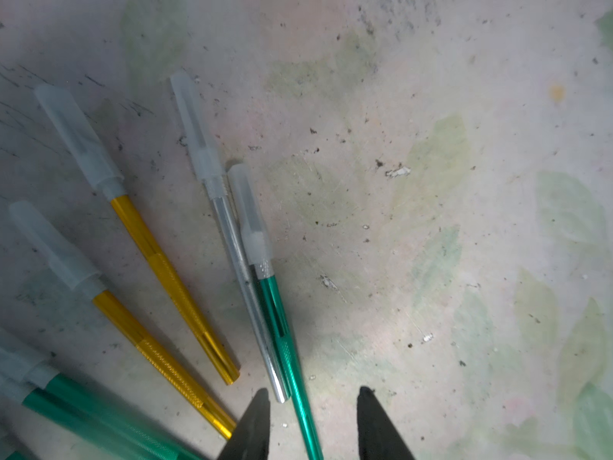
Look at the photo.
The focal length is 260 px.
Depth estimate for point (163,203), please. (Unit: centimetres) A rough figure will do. About 12cm.
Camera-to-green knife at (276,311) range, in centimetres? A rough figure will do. About 12cm.
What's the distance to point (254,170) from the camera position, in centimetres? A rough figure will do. About 12cm.
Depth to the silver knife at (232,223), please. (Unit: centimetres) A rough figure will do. About 12cm.
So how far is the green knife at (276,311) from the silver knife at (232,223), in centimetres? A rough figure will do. About 4cm.
